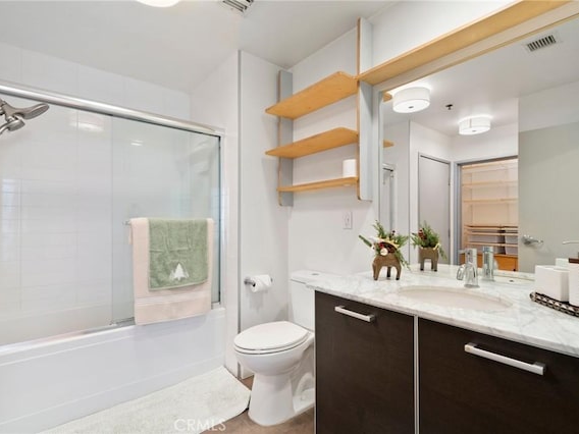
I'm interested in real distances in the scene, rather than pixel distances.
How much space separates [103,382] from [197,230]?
1023mm

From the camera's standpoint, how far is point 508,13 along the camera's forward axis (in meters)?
1.13

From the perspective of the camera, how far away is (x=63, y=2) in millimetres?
1682

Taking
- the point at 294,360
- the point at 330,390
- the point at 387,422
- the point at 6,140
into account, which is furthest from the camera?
the point at 6,140

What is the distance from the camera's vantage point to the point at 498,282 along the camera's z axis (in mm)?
1308

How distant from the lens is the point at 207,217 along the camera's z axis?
7.11 ft

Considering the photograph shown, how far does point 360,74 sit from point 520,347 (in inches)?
57.8

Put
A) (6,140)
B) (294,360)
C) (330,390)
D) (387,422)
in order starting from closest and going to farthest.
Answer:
(387,422) → (330,390) → (294,360) → (6,140)

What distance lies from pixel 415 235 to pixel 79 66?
2.88 meters

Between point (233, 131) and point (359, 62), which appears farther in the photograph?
point (233, 131)

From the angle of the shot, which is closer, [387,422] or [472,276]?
[387,422]

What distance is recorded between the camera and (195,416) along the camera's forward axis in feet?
5.31

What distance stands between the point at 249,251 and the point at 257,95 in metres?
1.20

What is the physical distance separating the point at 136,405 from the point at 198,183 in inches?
59.0

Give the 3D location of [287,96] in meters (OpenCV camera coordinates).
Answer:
(-0.01, -0.97, 2.31)

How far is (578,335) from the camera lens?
723 mm

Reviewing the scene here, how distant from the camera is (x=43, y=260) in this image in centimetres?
218

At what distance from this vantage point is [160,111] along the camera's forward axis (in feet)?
9.08

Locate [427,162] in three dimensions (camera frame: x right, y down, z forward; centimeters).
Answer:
(76, -30, 158)

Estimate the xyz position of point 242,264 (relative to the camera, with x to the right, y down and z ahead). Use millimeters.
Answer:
(-345, 344, 2092)

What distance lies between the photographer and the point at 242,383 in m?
1.96

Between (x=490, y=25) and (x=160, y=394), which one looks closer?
(x=490, y=25)

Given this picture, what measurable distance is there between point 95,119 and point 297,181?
1739 mm
